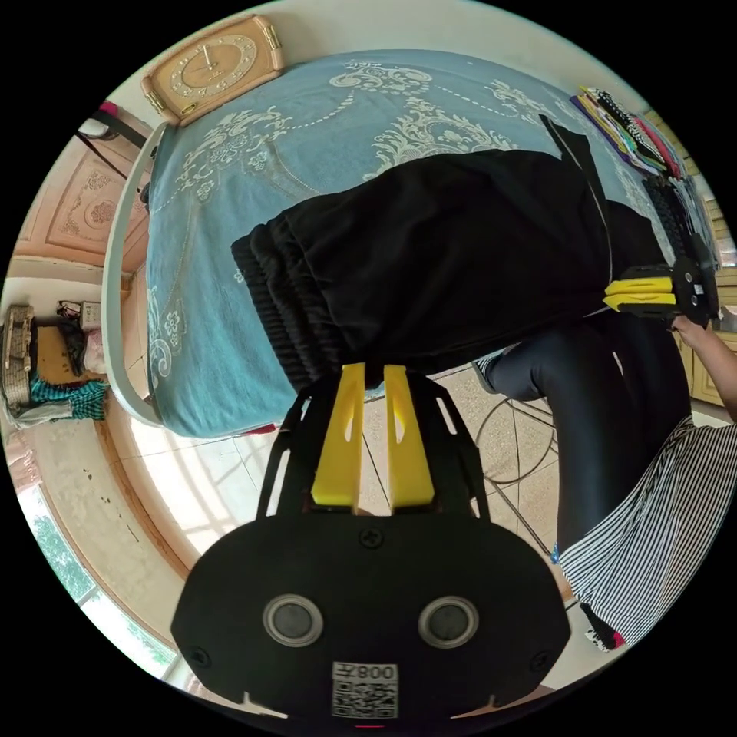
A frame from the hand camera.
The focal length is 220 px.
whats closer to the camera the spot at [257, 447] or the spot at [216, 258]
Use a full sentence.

Of the spot at [216, 258] and the spot at [257, 447], the one nearer the lens is the spot at [216, 258].

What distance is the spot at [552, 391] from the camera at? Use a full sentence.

The z-distance from the camera to the spot at [552, 391] is 346 mm.

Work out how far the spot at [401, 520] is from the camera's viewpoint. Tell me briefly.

The spot at [401, 520] is at a depth of 51 mm.

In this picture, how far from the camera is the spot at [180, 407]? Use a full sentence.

The camera is separated from the spot at [180, 407] by 298 mm.

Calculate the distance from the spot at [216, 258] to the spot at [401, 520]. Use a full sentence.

Taking depth into account, the spot at [216, 258] and the spot at [401, 520] are 420 mm apart.

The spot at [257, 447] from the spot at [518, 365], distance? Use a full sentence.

The direct distance between the spot at [257, 447] and the spot at [518, 365] works out to 1265 mm.

